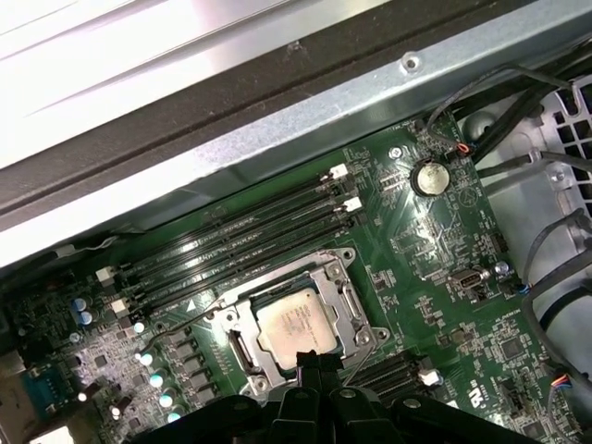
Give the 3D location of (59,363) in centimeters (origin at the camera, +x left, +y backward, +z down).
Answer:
(14.9, -22.7, 8.6)

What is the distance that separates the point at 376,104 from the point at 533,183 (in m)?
0.221

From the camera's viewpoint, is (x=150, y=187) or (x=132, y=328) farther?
(x=132, y=328)

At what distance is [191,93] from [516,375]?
10.42 inches

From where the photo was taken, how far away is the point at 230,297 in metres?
0.228

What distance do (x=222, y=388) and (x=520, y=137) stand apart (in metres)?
0.262

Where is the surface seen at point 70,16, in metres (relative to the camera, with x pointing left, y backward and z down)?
(0.148, -0.238, -0.139)

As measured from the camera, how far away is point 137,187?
78mm

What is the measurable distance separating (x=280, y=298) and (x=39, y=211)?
0.526 ft

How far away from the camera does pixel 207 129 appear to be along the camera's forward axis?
7.8 centimetres

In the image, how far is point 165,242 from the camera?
0.226 metres

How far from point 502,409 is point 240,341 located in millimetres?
178

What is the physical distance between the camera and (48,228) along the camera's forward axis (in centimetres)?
7.8

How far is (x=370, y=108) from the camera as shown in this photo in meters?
0.082

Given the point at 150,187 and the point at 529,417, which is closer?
the point at 150,187

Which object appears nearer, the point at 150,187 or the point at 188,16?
the point at 150,187

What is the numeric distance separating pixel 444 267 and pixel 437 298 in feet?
0.066

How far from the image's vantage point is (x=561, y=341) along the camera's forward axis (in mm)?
251

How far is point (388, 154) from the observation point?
229 mm

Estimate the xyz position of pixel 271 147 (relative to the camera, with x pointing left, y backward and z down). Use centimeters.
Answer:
(0.5, -7.9, -1.7)

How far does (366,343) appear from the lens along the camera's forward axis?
0.227 metres
